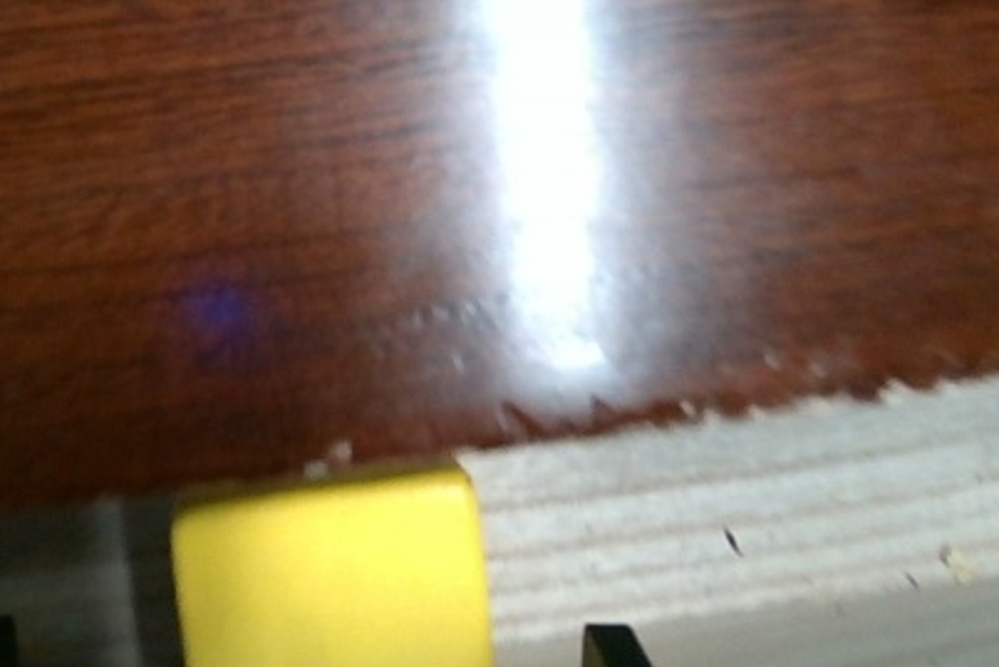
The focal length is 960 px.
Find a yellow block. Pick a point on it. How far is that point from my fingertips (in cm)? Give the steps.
Where the fingertips would meet: pixel (309, 648), depth ≈ 16.4 cm
Yellow block: pixel (335, 593), depth ≈ 15.2 cm
Ahead = object depth - fingertip depth = 15.2 - 16.4 = -1.2 cm
Right of the fingertips ≈ 0.5 cm
Down from the fingertips ≈ -1.3 cm
Straight-line distance = sqrt(ahead^2 + right^2 + down^2) = sqrt((-1.2)^2 + 0.5^2 + (-1.3)^2) = 1.8 cm
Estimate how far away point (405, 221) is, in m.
0.112
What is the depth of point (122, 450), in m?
0.110
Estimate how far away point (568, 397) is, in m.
0.115
